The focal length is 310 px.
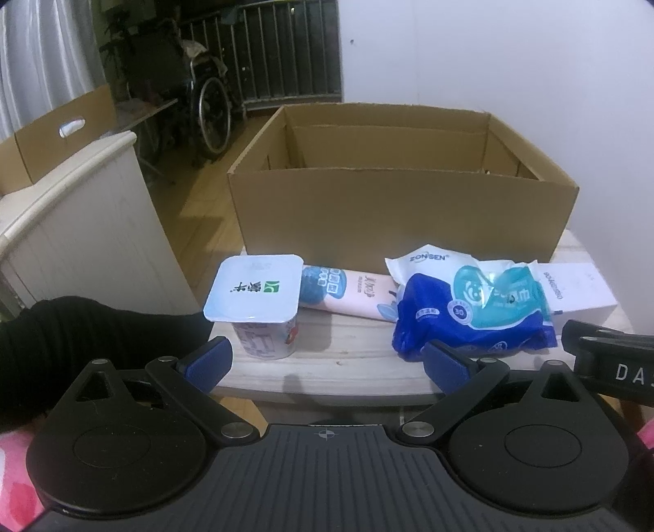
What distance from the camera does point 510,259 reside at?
0.257 meters

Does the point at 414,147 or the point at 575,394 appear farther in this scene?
the point at 414,147

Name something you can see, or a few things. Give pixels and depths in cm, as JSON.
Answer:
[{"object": "white box", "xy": [580, 291], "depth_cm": 21.3}, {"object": "pale wood-grain table", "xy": [339, 368], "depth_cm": 22.4}]

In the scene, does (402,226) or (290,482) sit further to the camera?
(402,226)

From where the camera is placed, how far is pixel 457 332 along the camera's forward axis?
19.9 cm

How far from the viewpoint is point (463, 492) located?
0.040 m

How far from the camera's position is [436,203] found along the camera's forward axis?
8.90 inches

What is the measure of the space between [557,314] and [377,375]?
0.158 metres

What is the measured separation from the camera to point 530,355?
214 mm

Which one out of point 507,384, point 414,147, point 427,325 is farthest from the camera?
point 414,147

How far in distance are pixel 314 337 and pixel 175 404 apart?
18.1 centimetres

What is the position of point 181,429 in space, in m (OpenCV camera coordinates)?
(-0.033, 0.035, 0.055)

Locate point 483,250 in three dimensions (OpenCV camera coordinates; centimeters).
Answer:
(13.5, -1.8, 25.2)

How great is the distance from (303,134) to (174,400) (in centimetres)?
39.1

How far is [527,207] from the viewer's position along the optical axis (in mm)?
219

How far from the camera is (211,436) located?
0.058 metres

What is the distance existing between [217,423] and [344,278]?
20.8 cm

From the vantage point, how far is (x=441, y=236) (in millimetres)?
246
